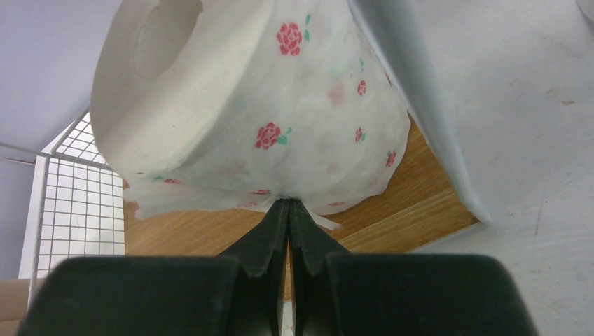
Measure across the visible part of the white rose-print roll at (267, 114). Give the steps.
Physical size ≈ 14.8 cm
Endpoints: (90, 114), (408, 114)
Size in pixels = 408 − 90 = 318 px
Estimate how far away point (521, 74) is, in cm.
15.3
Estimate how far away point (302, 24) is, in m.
0.091
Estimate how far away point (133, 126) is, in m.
0.107
